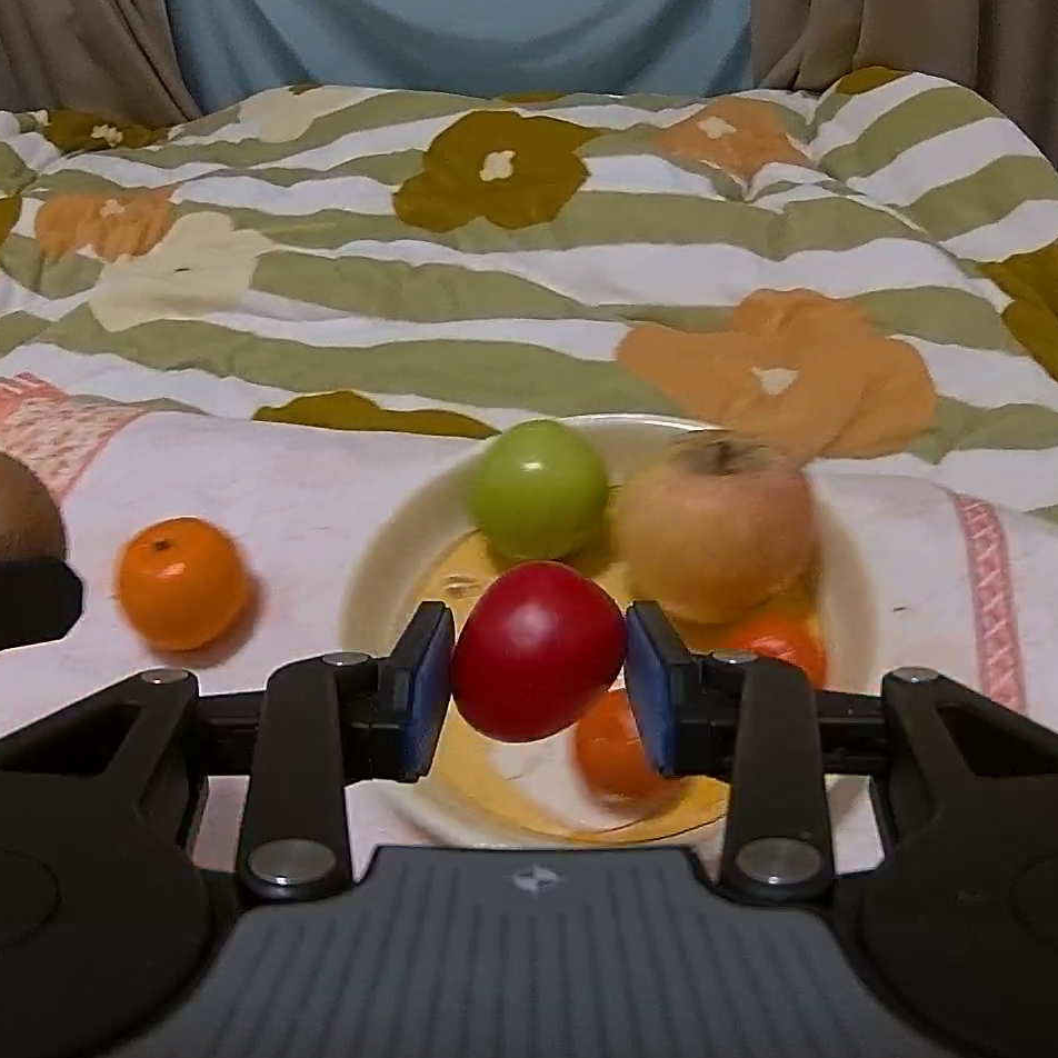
If this photo were rotated a quarter turn counterclockwise, would the yellow apple at pixel (715,525) end up below or above the red fruit at pixel (538,651)?
A: above
B: below
A
Sliding the camera sideways to centre the yellow apple at pixel (715,525), which way should it move, right or left?
A: right
B: left
A
With view-space z negative in front of the camera, would the green apple at pixel (538,489) or the red fruit at pixel (538,651) have a z of smaller magnitude? Select the red fruit at pixel (538,651) or the green apple at pixel (538,489).
A: the green apple
B: the red fruit
B
